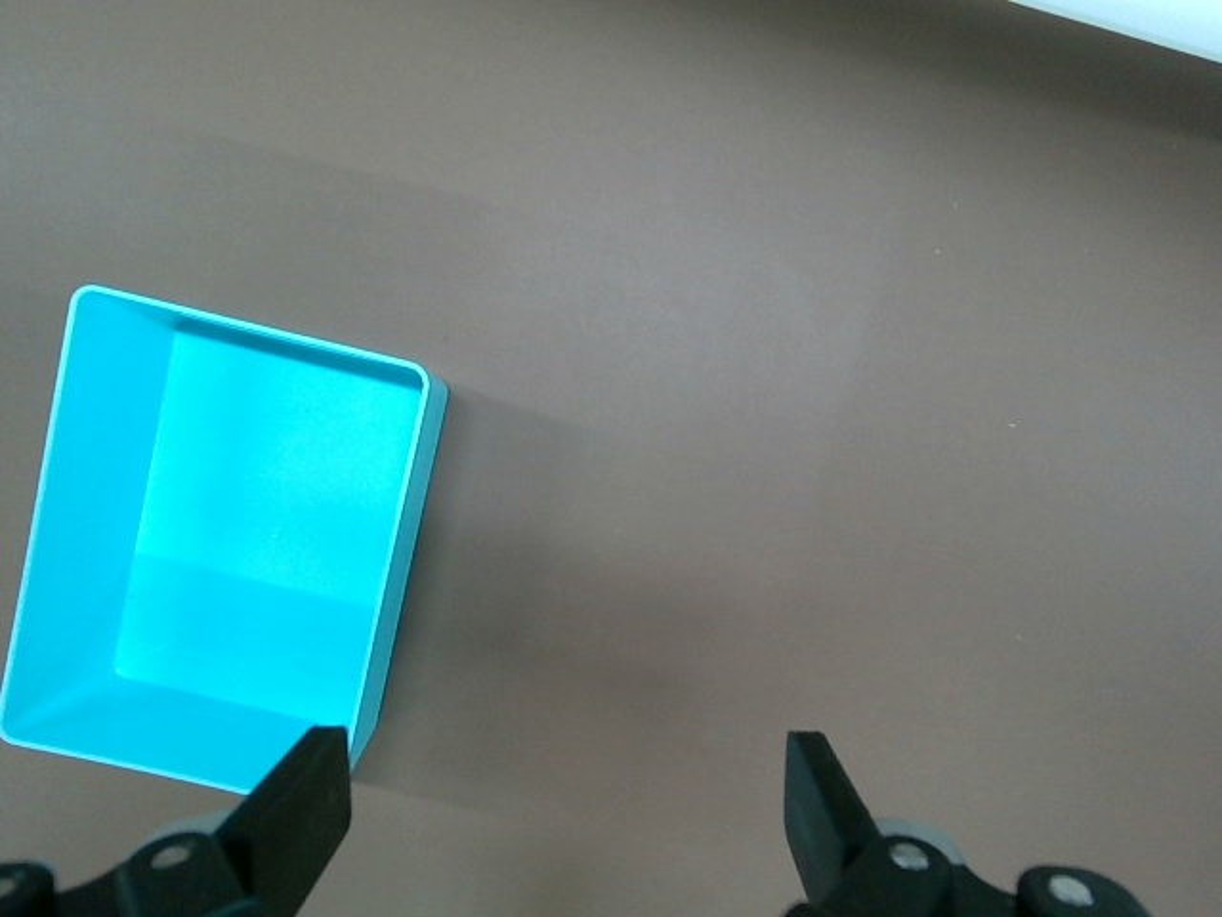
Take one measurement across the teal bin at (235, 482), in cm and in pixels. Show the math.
Physical span ≈ 33.6 cm
Edge pixels: (167, 774), (264, 328)
Apparent span = √((264 - 167)² + (774 - 328)²) = 456 px
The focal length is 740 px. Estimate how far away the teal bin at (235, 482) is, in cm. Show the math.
Distance from the camera = focal length × physical span / apparent span = 740 × 33.6 / 456 = 54.5 cm
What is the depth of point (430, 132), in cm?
57.4
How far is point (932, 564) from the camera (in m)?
0.606
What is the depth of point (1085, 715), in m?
0.618
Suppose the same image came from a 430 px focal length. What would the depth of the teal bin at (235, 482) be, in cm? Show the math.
Distance from the camera = focal length × physical span / apparent span = 430 × 33.6 / 456 = 31.7 cm
